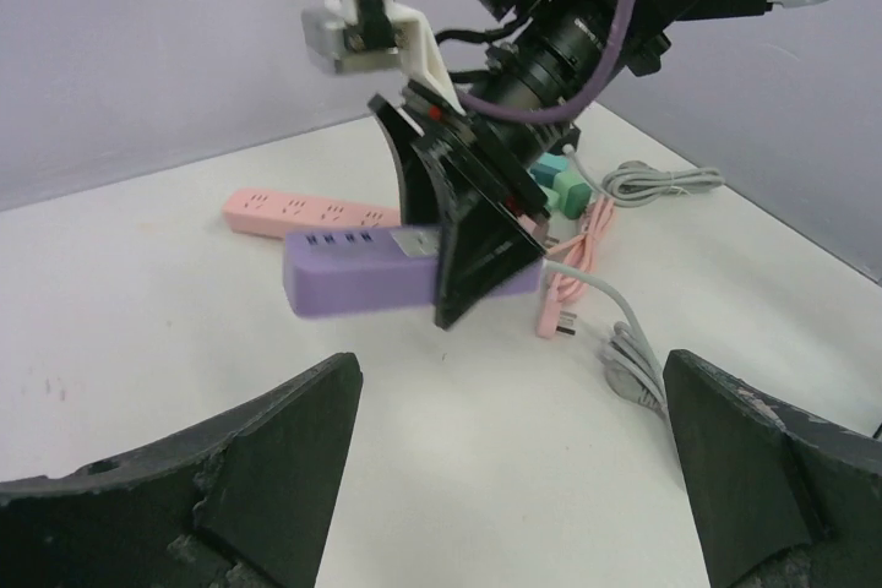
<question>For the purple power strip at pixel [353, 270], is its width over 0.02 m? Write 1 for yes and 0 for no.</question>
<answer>1</answer>
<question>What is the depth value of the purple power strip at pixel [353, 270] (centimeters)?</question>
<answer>28.1 cm</answer>
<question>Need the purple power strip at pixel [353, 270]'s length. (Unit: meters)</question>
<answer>0.081 m</answer>
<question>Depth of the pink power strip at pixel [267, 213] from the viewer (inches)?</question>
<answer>20.8 in</answer>
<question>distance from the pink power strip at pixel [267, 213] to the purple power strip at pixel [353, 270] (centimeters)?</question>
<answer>30.5 cm</answer>
